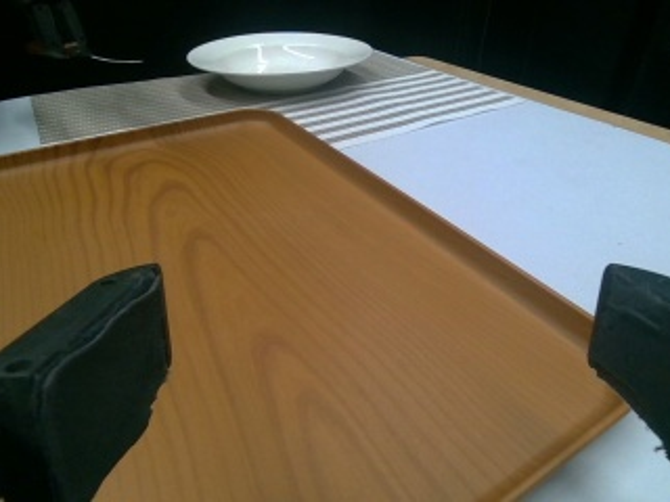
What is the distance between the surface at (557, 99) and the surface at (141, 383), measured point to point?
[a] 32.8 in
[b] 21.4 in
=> [b]
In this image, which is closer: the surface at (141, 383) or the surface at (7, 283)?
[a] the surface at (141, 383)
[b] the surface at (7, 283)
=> [a]
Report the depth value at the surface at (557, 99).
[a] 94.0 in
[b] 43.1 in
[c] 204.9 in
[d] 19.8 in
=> [d]
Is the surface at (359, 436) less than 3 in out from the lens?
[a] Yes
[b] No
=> [b]
